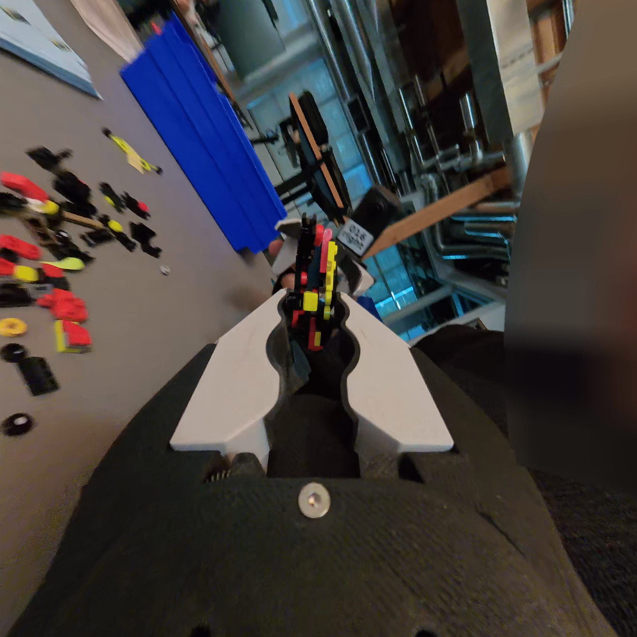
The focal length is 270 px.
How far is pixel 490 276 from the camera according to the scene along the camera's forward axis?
351.3 cm

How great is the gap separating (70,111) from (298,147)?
1.794m

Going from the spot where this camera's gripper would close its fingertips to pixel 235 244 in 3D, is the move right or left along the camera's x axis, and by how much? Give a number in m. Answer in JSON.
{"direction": "left", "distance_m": 0.143}

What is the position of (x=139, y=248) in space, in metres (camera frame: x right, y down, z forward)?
(-0.148, -0.058, 0.222)

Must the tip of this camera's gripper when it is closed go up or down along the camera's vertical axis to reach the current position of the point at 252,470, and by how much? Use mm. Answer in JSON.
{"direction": "down", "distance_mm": 47}

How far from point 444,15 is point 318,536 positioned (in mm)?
4697

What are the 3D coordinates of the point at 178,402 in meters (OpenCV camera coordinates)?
(-0.039, 0.023, 0.074)

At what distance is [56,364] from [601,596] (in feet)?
0.943

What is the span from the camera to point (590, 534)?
0.153 metres

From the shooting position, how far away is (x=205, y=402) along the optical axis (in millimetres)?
74

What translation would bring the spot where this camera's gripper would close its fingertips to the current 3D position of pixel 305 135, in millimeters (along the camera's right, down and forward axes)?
(-75, -1033, 1380)

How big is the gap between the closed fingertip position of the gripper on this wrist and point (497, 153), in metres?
3.238

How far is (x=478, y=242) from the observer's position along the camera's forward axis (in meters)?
3.412

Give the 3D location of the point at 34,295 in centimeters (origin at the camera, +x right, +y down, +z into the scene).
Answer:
(-13.5, -1.1, 12.7)

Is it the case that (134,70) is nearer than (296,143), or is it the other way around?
(134,70)

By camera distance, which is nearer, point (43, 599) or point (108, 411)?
point (43, 599)

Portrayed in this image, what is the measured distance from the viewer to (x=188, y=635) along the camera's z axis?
36mm

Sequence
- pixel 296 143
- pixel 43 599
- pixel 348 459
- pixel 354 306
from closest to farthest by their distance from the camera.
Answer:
pixel 43 599
pixel 354 306
pixel 348 459
pixel 296 143

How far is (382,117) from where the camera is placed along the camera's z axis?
4.512 metres

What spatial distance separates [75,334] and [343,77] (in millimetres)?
6616

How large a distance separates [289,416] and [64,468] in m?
0.208

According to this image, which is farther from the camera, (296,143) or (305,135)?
(296,143)

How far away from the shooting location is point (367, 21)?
3668mm

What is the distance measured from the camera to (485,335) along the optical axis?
365 mm

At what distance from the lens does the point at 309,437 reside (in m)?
0.277

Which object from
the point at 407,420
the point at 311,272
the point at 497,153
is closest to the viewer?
the point at 407,420

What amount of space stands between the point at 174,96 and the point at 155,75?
0.030 meters
